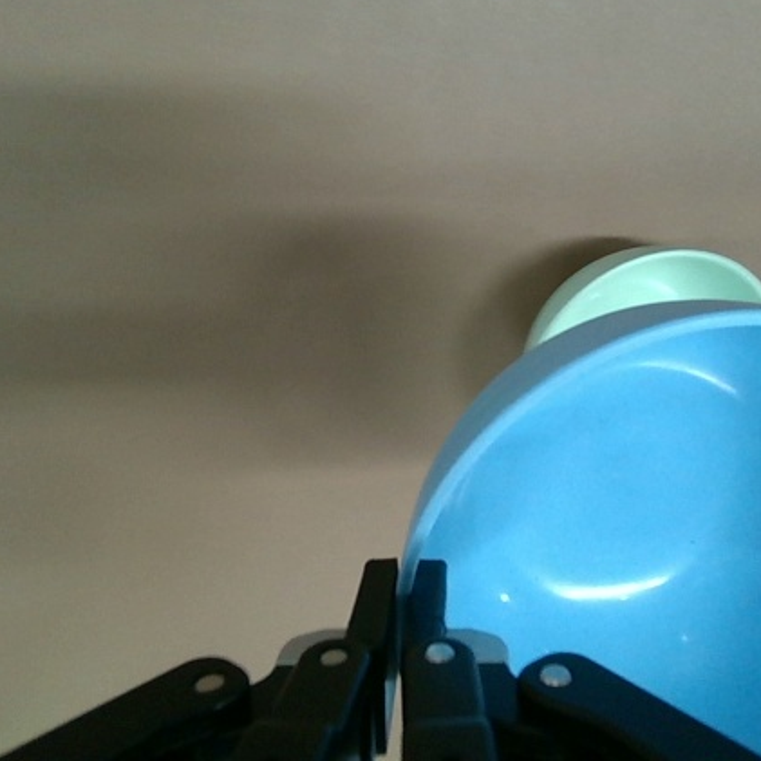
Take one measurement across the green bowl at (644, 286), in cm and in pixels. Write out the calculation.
True span ≈ 9.9 cm
Edge pixels: (544, 305), (745, 268)
Apparent span = sqrt((745 - 544)^2 + (305 - 268)^2) = 204 px
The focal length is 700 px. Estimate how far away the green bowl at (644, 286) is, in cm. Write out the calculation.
Distance from the camera = focal length * true span / apparent span = 700 * 9.9 / 204 = 34.0 cm
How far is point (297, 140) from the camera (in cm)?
32.2
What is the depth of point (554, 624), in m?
0.195
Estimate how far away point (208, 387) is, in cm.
36.5
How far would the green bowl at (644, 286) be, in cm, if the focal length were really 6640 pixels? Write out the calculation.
Distance from the camera = focal length * true span / apparent span = 6640 * 9.9 / 204 = 322.2 cm
